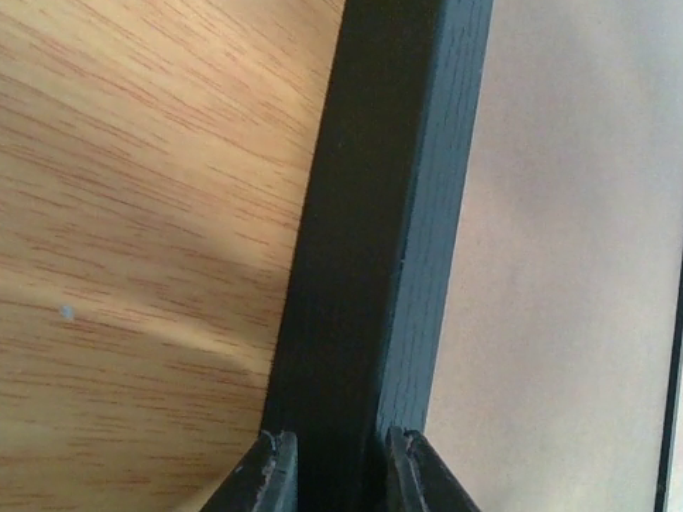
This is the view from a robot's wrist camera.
how far is the spot at (299, 401) from the spot at (422, 329) in real life
Report lengths in inches. Round it.
1 inch

how far is the spot at (536, 138) from the spot at (357, 212) in real life
Report lengths in inches. Round it.
4 inches

Find the depth of the spot at (536, 138). Report lengths in inches. Round it.
7 inches

From where this photo was taken, how far away is the spot at (299, 401) in inches? Round it.
4 inches

Tell me how far into the scene the spot at (422, 329) sits, measured from the camera. Report lengths in inches. Round it.
4 inches

Need depth of the spot at (357, 212) from the camera. Report lengths in inches. Round it.
4 inches

